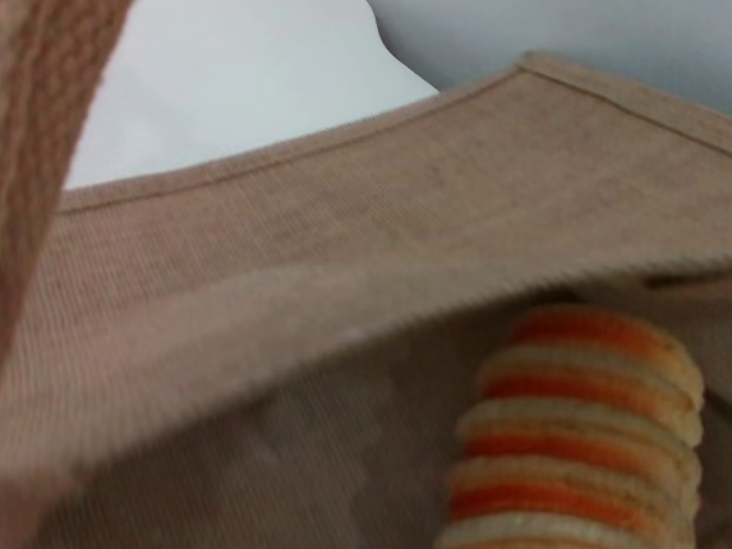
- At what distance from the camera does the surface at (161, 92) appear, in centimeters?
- 37.9cm
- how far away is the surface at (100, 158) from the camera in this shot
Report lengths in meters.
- 0.345m
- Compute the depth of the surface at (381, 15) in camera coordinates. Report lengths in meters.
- 0.468m
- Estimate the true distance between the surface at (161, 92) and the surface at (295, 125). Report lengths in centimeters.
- 6.7cm
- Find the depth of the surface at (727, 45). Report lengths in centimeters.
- 32.8cm
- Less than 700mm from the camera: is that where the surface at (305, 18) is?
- yes
